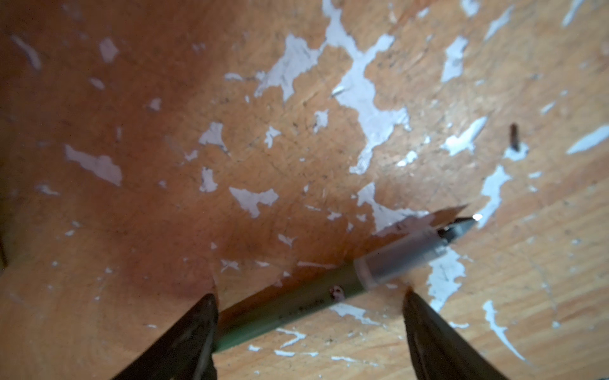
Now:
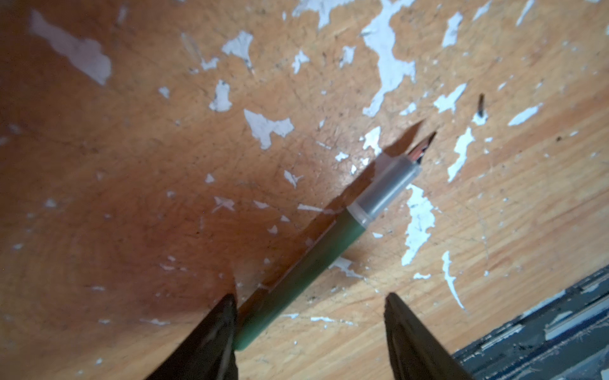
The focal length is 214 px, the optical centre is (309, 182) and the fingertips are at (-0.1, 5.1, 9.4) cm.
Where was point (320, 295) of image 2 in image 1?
[336, 339]
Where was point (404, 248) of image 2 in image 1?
[428, 297]
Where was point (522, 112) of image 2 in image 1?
[591, 133]
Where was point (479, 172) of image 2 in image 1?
[526, 213]
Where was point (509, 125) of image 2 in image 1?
[569, 153]
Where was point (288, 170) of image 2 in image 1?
[281, 233]
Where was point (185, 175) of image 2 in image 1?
[193, 245]
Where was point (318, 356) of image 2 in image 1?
out of view
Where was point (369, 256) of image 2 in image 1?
[385, 305]
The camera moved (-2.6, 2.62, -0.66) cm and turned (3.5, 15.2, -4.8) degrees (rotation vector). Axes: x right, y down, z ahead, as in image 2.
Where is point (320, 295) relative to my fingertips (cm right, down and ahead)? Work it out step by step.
Same point in image 1: (336, 339)
Lens distortion: small
Corrected for the turn = (336, 339) rotated by (-3.5, -15.2, 4.8) degrees = (264, 361)
Disparity in y = 361 − 295 = 66 px
Pixels from centre = 361 − 182 = 179 px
Depth = (focal length × move down − pixels from centre × move ahead) / disparity = (214 × 2.62 − 179 × (-0.66)) / 66 = (560.68 − (-118.14)) / 66 = 678.82 / 66 = 10.3 cm
Right of the camera ≈ 0.5 cm
Down from the camera ≈ 5.1 cm
From the fingertips = (right, down, depth) − fingertips = (0.5, 5.1, 10.3) − (-0.1, 5.1, 9.4) = (0.6, 0.0, 0.9) cm
Between the fingers? maybe
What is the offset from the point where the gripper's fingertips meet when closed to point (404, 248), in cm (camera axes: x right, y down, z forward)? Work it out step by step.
Same point in image 1: (428, 297)
Lens distortion: small
Corrected for the turn = (428, 297) rotated by (-3.5, -15.2, 4.8) degrees = (355, 309)
Disparity in y = 309 − 248 = 61 px
Pixels from centre = 309 − 182 = 127 px
Depth = (focal length × move down − pixels from centre × move ahead) / disparity = (214 × 2.62 − 127 × (-0.66)) / 61 = (560.68 − (-83.82)) / 61 = 644.5 / 61 = 10.6 cm
Right of the camera ≈ 4.7 cm
Down from the camera ≈ 3.0 cm
From the fingertips = (right, down, depth) − fingertips = (4.7, 3.0, 10.6) − (-0.1, 5.1, 9.4) = (4.8, -2.1, 1.2) cm
Between the fingers? no
